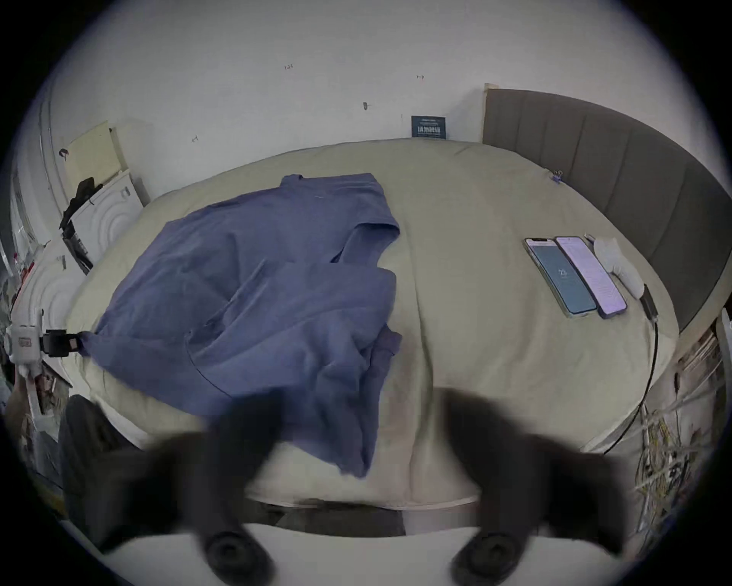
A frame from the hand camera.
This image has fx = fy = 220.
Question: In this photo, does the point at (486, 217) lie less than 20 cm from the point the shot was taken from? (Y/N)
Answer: N

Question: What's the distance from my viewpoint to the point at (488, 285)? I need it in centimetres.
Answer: The depth is 20.8 cm.

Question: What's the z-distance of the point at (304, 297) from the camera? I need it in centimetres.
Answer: I'd say 24.2 cm.

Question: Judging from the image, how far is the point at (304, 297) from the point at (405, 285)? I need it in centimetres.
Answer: 11.5 cm

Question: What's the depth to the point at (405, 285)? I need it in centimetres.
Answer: 22.2 cm, roughly.

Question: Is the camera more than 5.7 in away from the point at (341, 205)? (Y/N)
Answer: Y

